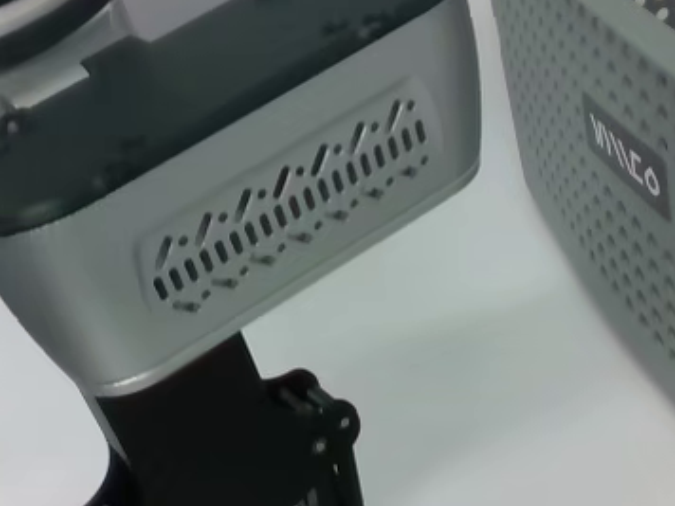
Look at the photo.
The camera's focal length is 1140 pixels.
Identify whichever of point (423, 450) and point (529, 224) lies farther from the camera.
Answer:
Point (529, 224).
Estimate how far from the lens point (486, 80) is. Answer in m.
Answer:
0.615 m.
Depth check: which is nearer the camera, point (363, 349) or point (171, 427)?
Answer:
Point (171, 427).
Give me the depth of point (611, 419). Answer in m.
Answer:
0.414 m.
